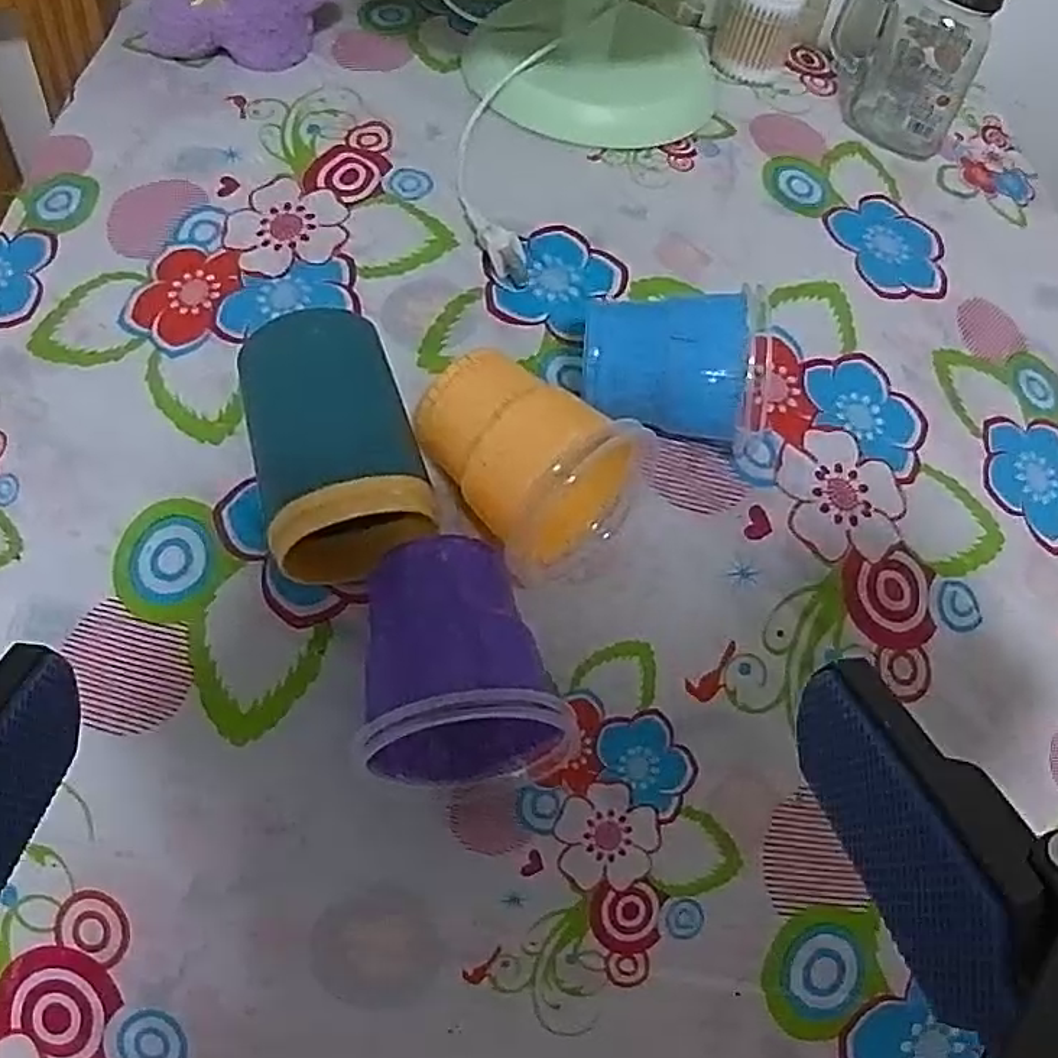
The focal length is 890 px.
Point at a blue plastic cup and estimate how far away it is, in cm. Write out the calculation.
Location: (668, 366)
Edges: (582, 365), (748, 372)
Size in the image = √((748 - 582)² + (372 - 365)²) = 166 px
Physical size ≈ 7.1 cm
Distance = focal length · physical size / size in the image = 890 · 7.1 / 166 = 38.1 cm
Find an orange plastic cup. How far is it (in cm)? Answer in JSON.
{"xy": [523, 460], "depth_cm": 32.5}
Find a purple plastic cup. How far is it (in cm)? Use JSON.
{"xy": [458, 680], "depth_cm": 26.7}
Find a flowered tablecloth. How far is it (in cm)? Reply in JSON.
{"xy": [904, 405], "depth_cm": 42.4}
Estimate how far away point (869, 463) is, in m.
0.402
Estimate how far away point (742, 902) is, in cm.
28.6
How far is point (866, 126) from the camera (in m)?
0.554
